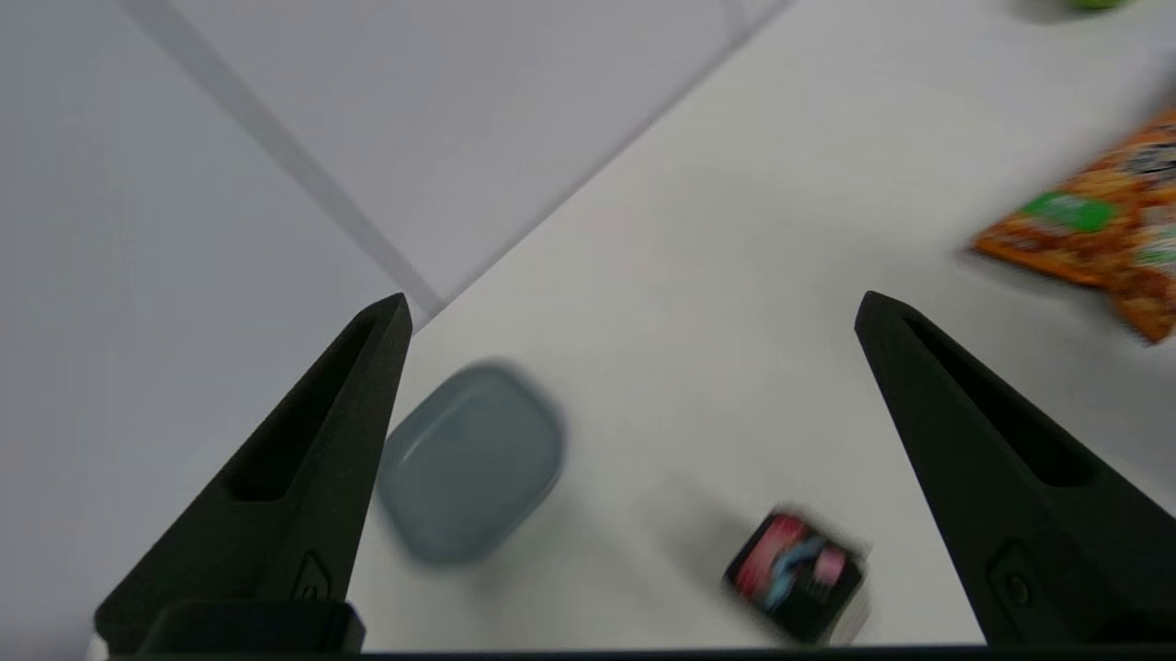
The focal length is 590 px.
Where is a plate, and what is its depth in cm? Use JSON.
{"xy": [468, 463], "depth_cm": 42.5}
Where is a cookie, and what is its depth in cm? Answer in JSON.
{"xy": [1102, 240], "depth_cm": 32.3}
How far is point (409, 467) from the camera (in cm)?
43.7
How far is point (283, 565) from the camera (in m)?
0.07
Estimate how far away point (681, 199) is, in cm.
50.0
